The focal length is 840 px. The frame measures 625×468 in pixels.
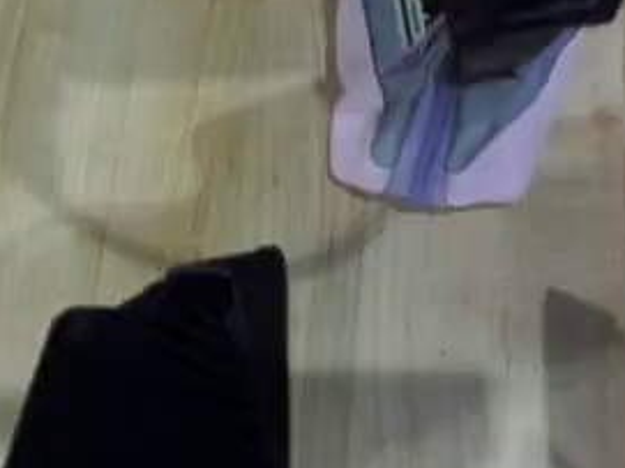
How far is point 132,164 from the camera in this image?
30.3 cm

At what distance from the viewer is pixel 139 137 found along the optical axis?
0.306 m

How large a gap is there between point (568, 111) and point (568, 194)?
3.2cm

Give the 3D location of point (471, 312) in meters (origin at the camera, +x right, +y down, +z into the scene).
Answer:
(0.054, 0.027, 0.290)

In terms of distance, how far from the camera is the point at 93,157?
30.3cm

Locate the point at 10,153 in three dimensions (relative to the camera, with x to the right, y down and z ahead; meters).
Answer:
(-0.111, -0.030, 0.303)

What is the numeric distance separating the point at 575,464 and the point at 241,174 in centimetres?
14.9

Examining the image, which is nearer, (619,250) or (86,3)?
(619,250)

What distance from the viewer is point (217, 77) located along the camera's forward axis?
31.3cm

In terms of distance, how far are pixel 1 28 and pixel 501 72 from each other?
0.649ft

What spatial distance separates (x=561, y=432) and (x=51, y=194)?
7.61 inches

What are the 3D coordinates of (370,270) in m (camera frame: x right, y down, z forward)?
(0.020, 0.013, 0.293)

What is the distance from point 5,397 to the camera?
28.0 cm

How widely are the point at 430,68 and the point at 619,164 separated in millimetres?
102

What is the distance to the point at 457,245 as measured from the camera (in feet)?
0.973

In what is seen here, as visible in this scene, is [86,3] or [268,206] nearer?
[268,206]

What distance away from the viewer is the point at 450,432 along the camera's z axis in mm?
279

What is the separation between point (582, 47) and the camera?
0.318m

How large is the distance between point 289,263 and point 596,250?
0.107 metres

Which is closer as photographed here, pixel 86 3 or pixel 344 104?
pixel 344 104

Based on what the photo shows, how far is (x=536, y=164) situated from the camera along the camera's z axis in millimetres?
300
